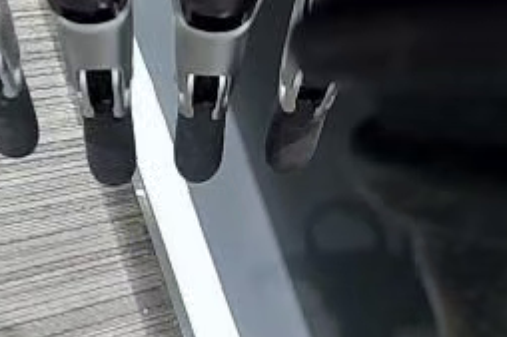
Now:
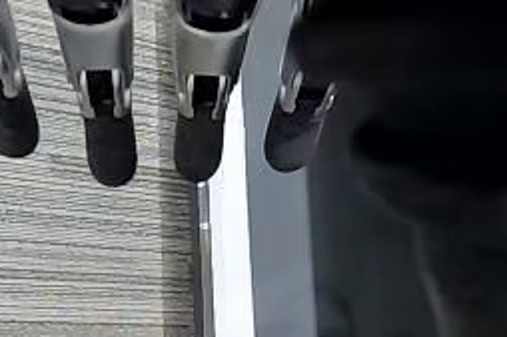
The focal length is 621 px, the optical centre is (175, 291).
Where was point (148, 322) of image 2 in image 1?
[118, 294]
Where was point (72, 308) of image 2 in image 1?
[36, 303]
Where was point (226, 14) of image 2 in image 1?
on the gripper
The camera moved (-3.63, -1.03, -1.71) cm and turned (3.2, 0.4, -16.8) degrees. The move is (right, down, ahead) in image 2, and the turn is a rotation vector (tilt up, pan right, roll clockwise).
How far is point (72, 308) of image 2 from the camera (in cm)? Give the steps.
Match in image 1: (36, 303)
Lens distortion: small
Without the rotation = (36, 303) rotated by (-3.2, -0.4, 16.8) degrees = (29, 296)
Disparity in x = 29 − 72 = -43 px
Pixels from centre = 29 − 175 = -146 px
Depth = (focal length × move right − pixels from centre × move ahead) ÷ disparity = (621 × (-3.63) − (-146) × (-1.71)) ÷ (-43) = (-2254.23 − 249.66) ÷ (-43) = -2503.89 ÷ (-43) = 58.2 cm
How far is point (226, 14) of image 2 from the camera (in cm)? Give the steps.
Match in image 1: it moves with the camera, so can't triangulate
Depth ≈ 13.5 cm
